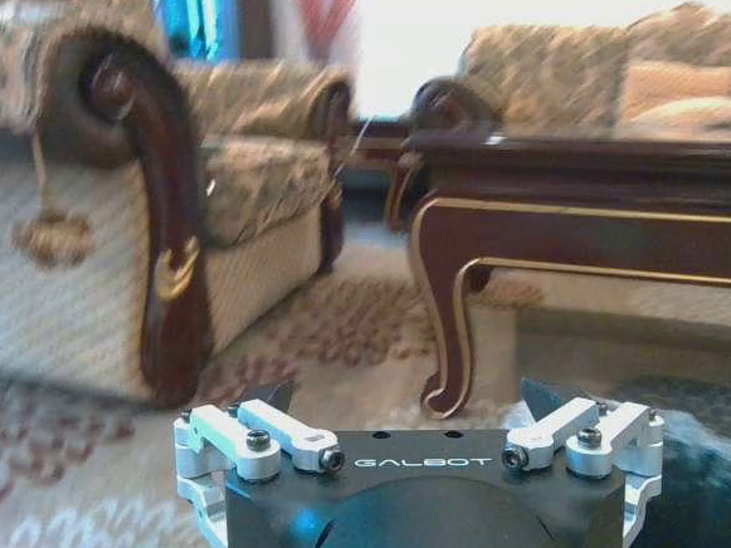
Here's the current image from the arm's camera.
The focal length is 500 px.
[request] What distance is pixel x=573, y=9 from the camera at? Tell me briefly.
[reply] Around 8.2ft.
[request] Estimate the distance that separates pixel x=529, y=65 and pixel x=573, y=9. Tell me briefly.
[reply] ~1.6ft
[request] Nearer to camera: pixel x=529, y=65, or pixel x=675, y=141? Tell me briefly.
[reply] Should be pixel x=675, y=141.
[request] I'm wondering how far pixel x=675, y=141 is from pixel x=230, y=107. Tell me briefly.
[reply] Somewhere around 4.1ft.
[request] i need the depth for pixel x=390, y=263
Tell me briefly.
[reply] Roughly 6.1ft.
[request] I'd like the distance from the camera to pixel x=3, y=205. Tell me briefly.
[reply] Maybe 2.8ft.
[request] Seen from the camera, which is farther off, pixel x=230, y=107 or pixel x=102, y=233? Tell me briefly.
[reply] Pixel x=230, y=107.
